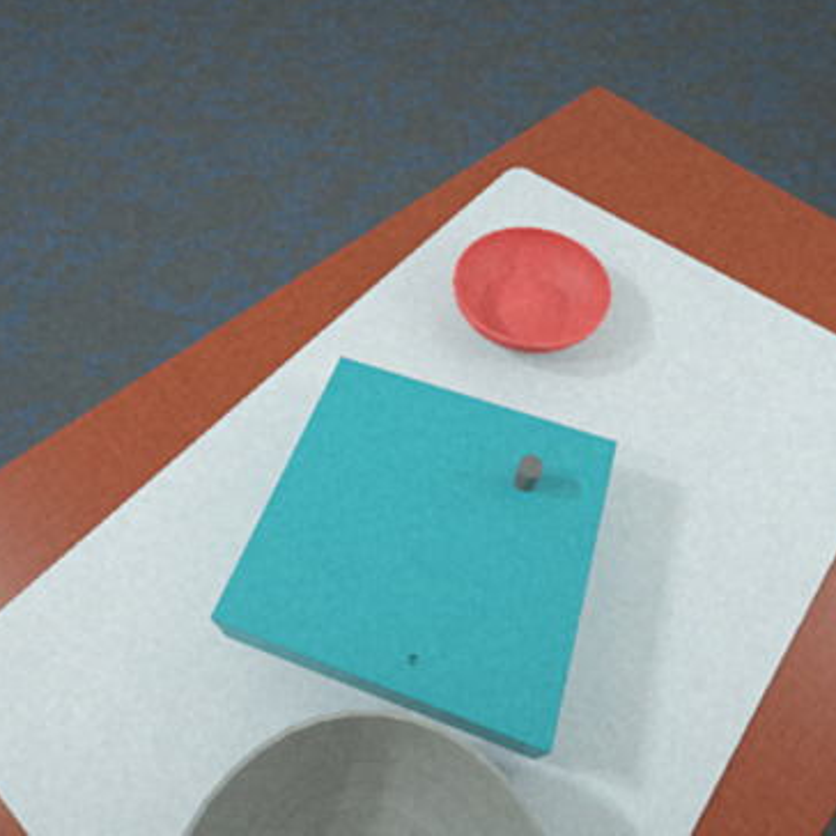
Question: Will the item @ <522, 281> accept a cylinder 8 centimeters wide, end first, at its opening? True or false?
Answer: true

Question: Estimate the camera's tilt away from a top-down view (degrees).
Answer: 30 degrees

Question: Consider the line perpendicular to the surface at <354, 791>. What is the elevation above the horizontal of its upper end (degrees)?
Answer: 53 degrees

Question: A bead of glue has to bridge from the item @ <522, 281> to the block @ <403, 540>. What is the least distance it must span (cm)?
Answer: 6 centimeters

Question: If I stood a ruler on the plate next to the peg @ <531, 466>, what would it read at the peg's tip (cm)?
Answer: 2 centimeters

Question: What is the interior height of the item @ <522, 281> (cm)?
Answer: 3 centimeters

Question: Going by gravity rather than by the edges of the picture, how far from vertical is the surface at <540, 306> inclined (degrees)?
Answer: 90 degrees

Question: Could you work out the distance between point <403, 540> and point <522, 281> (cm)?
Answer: 27 centimeters

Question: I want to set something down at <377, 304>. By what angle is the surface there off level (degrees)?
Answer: 1 degree

